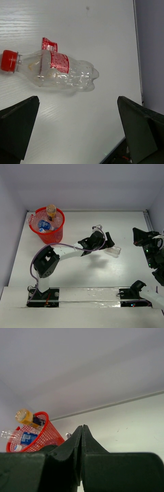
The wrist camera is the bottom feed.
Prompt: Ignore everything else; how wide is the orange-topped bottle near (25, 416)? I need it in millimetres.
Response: approx. 52 millimetres

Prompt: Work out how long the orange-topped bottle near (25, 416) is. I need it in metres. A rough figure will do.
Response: approx. 0.13 metres

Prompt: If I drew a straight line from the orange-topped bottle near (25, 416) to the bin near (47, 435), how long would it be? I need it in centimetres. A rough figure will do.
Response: approx. 13 centimetres

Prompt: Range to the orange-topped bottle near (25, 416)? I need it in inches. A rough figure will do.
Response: approx. 23 inches

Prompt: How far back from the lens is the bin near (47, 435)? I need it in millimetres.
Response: approx. 622 millimetres

